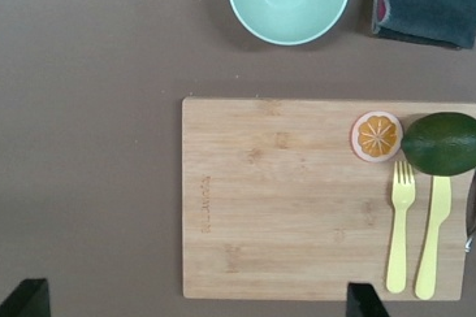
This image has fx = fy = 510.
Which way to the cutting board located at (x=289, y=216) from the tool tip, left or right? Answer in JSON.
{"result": "right"}
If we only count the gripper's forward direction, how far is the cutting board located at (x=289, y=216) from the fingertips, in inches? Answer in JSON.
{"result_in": 15.9}
